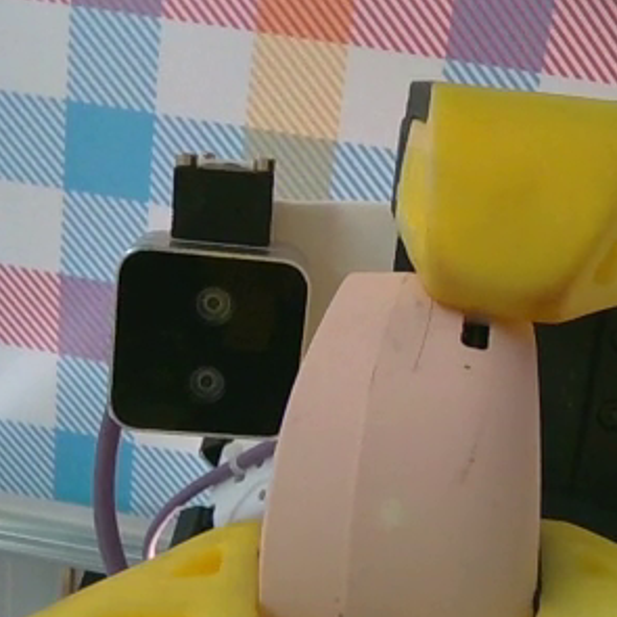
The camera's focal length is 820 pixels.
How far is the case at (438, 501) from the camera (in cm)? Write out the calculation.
True size: about 2.6 cm
Endpoints: (268, 501), (538, 501)
Size in pixels = 538 - 268 = 270 px
Distance from the camera = focal length * true size / size in pixels = 820 * 2.6 / 270 = 7.9 cm
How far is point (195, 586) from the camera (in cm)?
7.5
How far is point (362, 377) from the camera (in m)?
0.09
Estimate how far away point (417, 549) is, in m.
0.07
